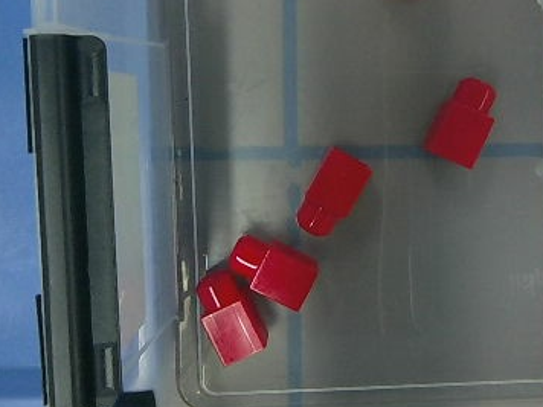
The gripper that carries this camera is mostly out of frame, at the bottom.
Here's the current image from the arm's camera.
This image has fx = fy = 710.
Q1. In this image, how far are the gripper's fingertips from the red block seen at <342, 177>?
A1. 30.3 centimetres.

